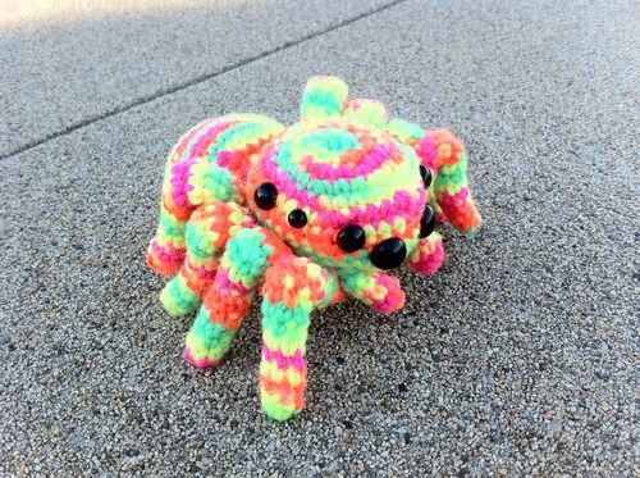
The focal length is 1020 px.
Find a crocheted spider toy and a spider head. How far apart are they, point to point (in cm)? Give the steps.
Crocheted spider toy: pixel (301, 223), depth ≈ 44.0 cm
Spider head: pixel (341, 194), depth ≈ 43.8 cm
Gap in the image plane ≈ 2.1 cm
Depth gap = 44.0 − 43.8 = 0.2 cm
Total distance = √(gap in the image plane² + depth gap²) = √(2.1² + 0.2²) = 2.1 cm
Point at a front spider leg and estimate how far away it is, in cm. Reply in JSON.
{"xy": [289, 329], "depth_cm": 43.7}
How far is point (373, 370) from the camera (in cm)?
47.7
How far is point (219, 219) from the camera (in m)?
0.449
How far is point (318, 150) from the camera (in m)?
0.446
